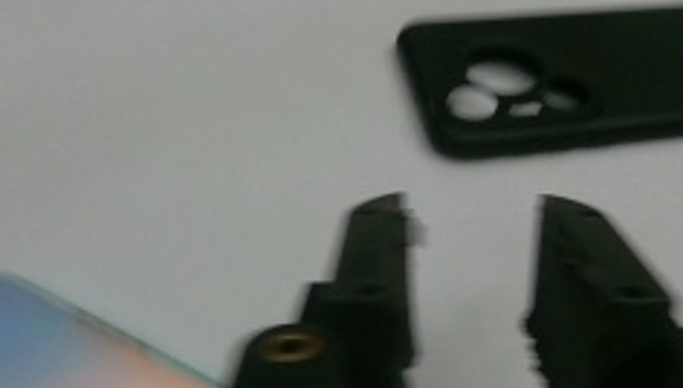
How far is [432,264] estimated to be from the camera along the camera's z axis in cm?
18.5

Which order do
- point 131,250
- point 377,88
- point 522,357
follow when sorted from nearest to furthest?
point 522,357, point 131,250, point 377,88

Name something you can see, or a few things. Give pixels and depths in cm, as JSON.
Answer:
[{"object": "black phone case", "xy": [612, 76], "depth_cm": 23.0}, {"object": "shiny rainbow phone", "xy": [18, 374], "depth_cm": 16.5}]

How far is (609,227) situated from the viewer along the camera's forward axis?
0.092 metres

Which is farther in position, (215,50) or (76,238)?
(215,50)

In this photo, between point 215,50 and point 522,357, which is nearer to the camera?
point 522,357

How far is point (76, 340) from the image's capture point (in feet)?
0.564

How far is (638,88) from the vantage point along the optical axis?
0.225 metres

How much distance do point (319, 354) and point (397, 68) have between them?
0.196 metres

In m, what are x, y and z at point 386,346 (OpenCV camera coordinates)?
(0.006, 0.019, 0.079)

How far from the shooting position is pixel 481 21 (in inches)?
10.05

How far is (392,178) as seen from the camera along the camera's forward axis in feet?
0.691

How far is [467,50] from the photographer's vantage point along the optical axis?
0.792 ft

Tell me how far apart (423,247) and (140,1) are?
0.180 meters

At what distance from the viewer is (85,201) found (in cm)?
20.7

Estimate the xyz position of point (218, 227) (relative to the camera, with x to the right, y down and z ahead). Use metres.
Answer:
(-0.037, 0.010, 0.198)

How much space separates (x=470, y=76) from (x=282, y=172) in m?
0.081

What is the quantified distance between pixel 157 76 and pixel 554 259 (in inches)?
7.72
